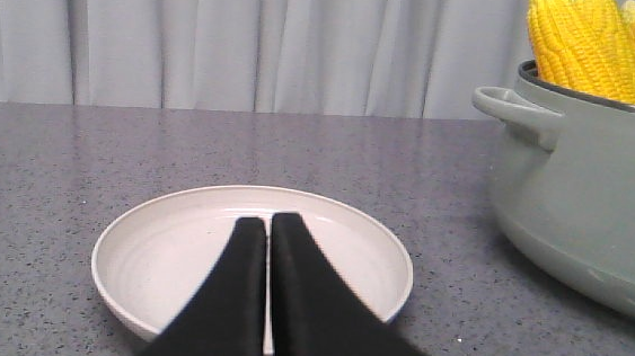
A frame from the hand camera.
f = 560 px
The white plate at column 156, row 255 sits 27 centimeters from the gripper's fingertips.
